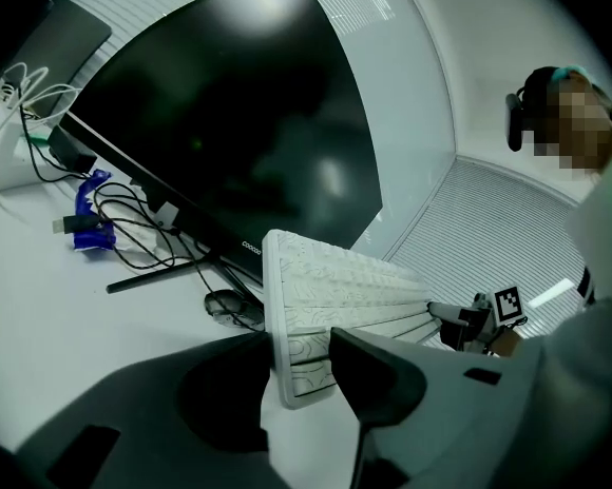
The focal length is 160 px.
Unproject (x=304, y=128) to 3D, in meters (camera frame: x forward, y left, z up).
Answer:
(0.220, 0.002, 0.184)

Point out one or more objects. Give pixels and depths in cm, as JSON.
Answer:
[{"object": "monitor", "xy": [233, 121], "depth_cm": 15.9}]

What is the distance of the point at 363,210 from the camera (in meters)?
0.449

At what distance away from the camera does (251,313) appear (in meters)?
0.253

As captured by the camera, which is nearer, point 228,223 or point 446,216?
point 228,223

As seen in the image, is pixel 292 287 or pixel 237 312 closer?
pixel 292 287

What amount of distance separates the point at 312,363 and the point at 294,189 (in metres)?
0.251

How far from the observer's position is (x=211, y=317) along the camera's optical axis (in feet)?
0.676

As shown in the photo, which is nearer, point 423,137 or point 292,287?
point 292,287

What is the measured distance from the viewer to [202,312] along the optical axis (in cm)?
20.0

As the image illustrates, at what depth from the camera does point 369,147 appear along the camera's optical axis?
0.335m

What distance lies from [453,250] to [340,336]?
3.375ft

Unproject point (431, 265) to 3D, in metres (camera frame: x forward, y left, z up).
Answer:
(0.755, -0.700, -0.109)

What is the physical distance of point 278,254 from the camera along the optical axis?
0.379ft

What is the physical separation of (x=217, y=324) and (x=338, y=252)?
20.8cm

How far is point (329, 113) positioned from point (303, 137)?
7.2cm

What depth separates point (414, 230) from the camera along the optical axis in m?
0.928

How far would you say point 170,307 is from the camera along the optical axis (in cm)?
16.0
